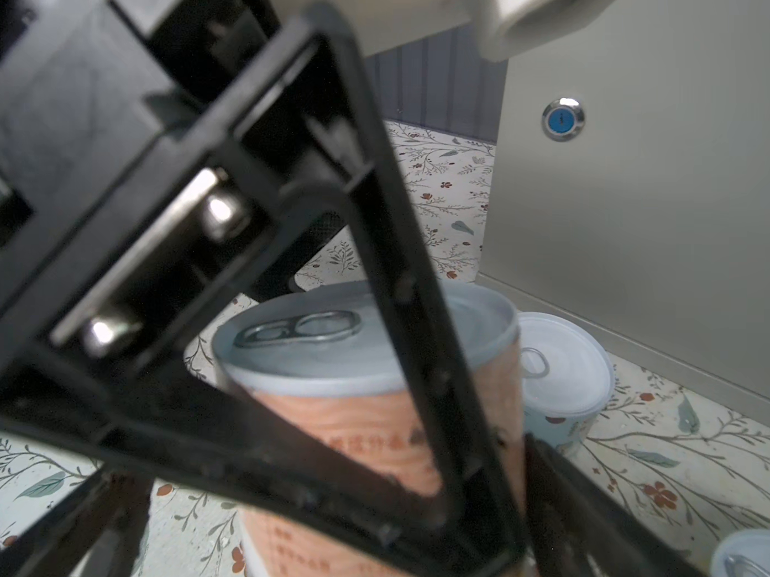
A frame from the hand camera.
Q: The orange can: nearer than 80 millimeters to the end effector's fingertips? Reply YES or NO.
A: YES
